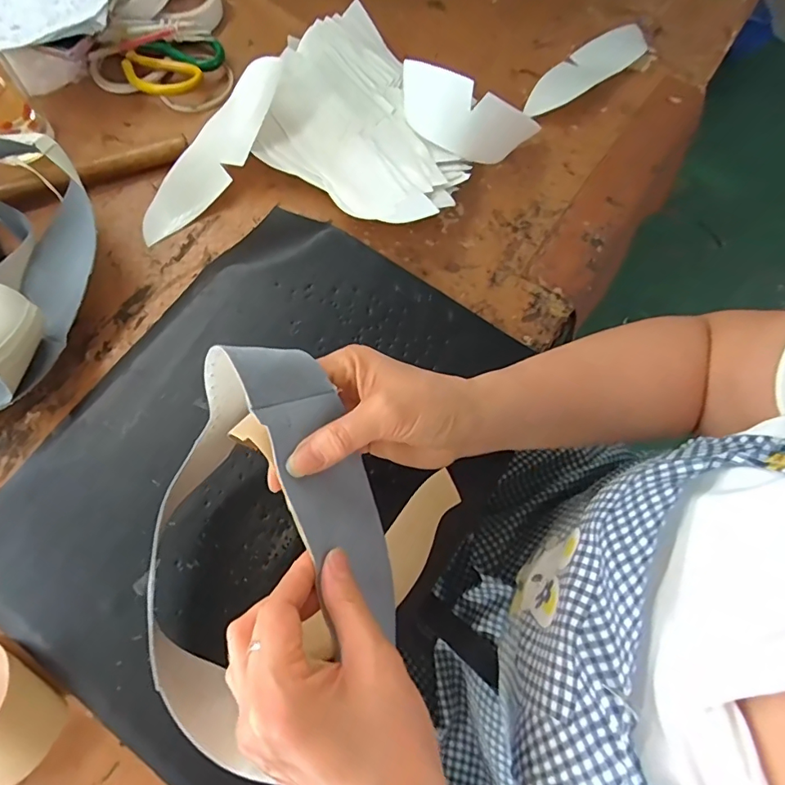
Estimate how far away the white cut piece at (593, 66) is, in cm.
57.4
